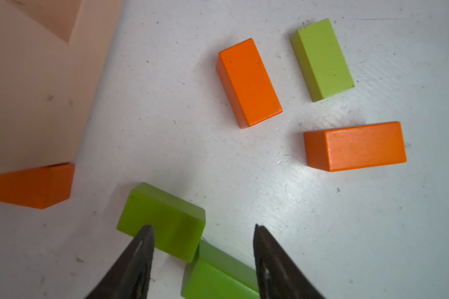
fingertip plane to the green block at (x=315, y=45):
11 cm.
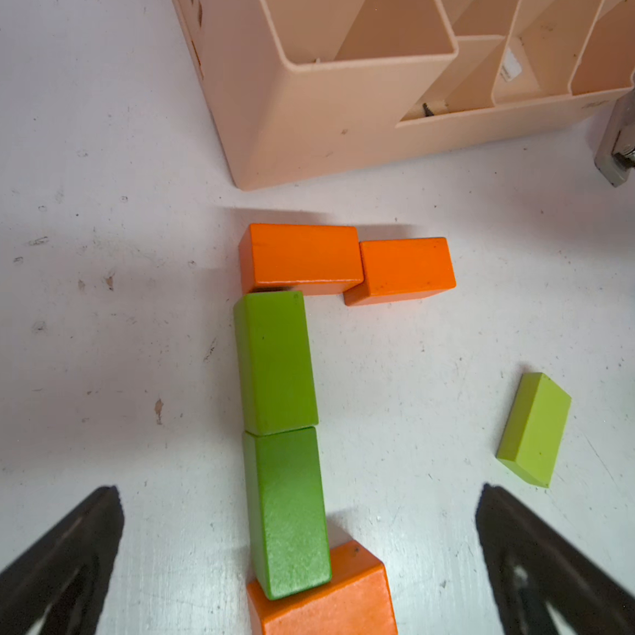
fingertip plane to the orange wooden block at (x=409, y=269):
12 cm.
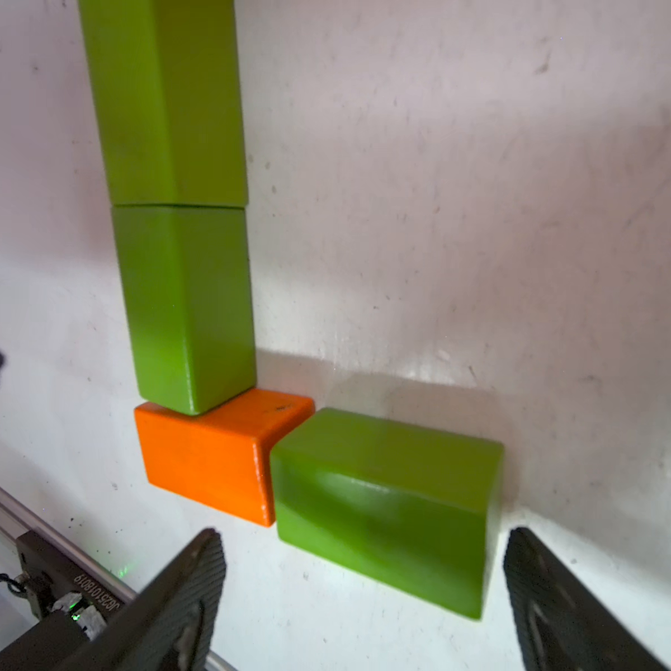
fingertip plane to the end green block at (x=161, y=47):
6 cm.
